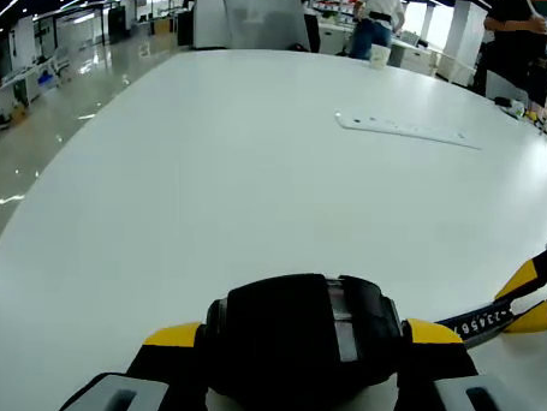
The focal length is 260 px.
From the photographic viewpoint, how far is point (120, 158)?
0.973 ft

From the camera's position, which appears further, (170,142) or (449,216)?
(170,142)

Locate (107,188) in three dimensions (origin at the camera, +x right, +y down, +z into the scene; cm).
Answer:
(-19.8, -2.0, 25.3)

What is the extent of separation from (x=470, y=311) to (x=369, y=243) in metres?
0.107

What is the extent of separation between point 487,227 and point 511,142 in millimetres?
502

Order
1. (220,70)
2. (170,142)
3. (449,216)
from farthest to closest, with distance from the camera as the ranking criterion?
(220,70) > (170,142) > (449,216)

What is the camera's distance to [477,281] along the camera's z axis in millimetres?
170

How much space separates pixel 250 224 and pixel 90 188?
21.6cm

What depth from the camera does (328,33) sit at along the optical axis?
230.8cm

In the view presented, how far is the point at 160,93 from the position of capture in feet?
1.557

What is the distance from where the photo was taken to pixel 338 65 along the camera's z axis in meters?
0.694

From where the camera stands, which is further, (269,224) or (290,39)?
(290,39)

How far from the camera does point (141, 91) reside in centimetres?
49.5

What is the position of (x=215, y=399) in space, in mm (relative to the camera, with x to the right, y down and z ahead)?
(-39, 114, 115)

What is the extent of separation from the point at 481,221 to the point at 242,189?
280 millimetres

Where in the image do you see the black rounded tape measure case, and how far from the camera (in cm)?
(301, 340), 7.0 cm

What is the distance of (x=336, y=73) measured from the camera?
60.5 cm

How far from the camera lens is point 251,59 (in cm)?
68.3
